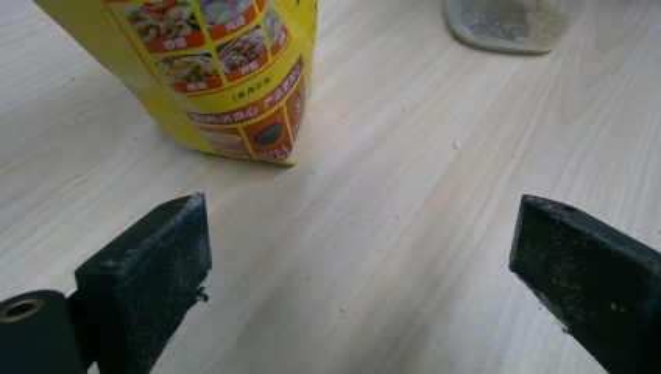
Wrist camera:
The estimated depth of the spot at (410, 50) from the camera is 20.8 cm.
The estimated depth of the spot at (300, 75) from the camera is 12.7 cm.
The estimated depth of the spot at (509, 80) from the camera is 19.7 cm.
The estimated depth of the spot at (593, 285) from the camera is 6.7 cm.
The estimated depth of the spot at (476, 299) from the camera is 12.8 cm.
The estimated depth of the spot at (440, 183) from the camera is 15.6 cm.
